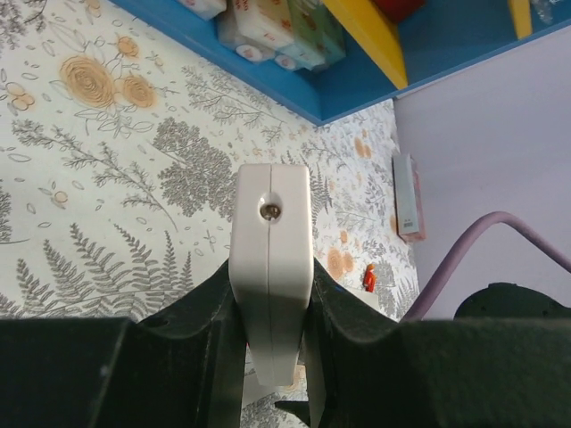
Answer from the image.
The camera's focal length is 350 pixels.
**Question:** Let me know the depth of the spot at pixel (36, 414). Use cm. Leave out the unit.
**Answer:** 2.9

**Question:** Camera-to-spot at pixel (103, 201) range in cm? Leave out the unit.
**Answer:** 24.8

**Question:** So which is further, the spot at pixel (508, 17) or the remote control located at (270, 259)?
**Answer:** spot at pixel (508, 17)

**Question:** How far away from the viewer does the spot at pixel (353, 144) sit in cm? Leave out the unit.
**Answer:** 63.9

